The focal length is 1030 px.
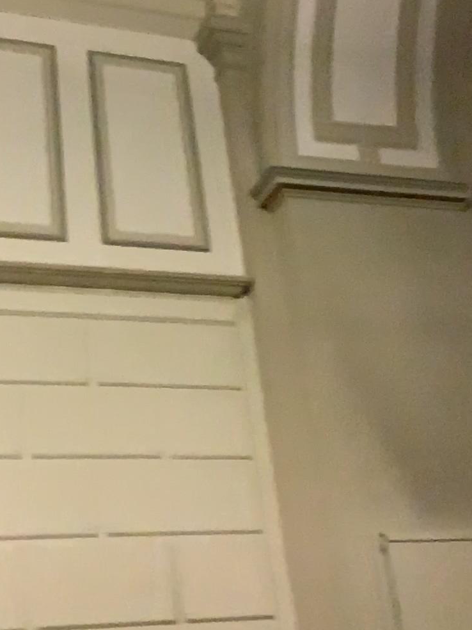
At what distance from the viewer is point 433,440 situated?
4933 mm

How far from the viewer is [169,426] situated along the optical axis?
15.8 feet

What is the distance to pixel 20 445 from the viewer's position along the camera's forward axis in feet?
14.8

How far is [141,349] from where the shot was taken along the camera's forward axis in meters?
4.94

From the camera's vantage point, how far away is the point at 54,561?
14.3 feet

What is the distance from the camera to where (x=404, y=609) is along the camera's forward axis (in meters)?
4.47

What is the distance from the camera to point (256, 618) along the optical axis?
15.1 feet
